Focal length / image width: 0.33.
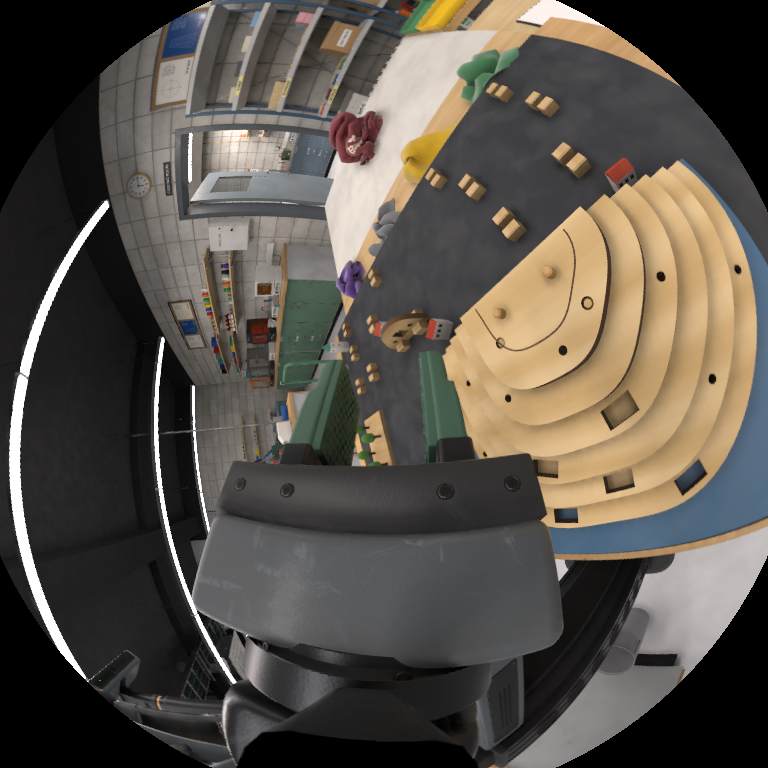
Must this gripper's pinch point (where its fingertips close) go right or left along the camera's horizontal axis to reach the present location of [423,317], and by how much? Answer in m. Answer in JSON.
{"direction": "right", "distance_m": 0.056}

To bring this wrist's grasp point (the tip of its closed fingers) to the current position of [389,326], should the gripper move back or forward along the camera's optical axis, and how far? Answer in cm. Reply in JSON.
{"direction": "forward", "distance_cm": 22.8}

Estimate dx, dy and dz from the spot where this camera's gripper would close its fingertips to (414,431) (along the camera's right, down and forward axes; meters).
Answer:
(0.050, 0.080, 0.292)

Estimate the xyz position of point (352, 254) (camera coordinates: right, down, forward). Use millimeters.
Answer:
(-109, -447, 793)

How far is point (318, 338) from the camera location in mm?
3764

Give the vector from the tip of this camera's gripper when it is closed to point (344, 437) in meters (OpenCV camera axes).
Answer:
(-0.019, 0.023, -0.022)

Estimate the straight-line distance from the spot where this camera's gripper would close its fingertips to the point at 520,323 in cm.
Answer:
10.5

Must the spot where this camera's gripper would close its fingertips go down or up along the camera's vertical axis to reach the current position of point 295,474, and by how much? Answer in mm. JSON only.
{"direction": "down", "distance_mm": 26}

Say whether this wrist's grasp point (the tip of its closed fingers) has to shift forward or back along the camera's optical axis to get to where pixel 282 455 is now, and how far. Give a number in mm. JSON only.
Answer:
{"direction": "back", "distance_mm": 52}

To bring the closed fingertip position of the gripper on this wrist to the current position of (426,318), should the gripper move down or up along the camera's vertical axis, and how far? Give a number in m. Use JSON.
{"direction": "up", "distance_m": 0.097}

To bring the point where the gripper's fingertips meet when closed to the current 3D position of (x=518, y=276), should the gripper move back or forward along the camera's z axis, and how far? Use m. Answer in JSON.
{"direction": "forward", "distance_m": 0.019}

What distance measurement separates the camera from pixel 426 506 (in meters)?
0.056

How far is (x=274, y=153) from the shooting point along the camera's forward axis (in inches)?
132.09

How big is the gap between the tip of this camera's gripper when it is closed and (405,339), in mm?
292

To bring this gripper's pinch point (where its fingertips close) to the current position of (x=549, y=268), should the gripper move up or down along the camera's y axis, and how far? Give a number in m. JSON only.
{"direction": "up", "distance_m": 0.071}

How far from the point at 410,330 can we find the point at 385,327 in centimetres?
4.3

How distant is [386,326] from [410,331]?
0.147 feet

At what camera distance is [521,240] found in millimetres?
206

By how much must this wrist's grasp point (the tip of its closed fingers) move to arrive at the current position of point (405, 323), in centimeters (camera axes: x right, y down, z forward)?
(3.0, -8.8, 23.1)

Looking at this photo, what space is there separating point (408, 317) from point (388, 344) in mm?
75
